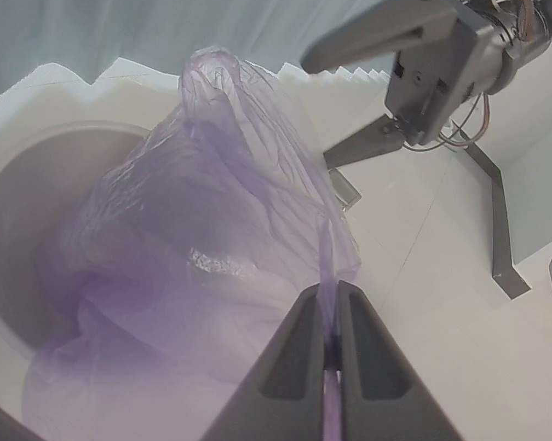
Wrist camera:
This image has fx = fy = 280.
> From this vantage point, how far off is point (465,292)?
78.8 cm
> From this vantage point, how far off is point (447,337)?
65.5 cm
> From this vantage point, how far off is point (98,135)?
25.7 cm
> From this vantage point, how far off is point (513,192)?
122.4 cm
